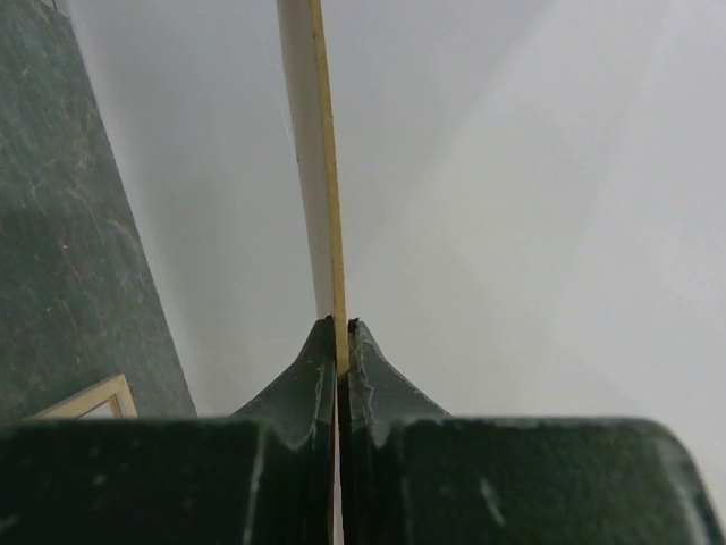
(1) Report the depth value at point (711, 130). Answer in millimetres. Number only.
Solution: 618
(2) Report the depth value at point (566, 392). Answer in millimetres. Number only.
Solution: 679
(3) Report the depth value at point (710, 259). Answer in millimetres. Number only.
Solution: 639
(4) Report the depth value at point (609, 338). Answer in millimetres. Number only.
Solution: 664
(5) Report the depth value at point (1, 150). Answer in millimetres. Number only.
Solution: 463
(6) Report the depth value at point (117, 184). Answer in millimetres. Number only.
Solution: 643
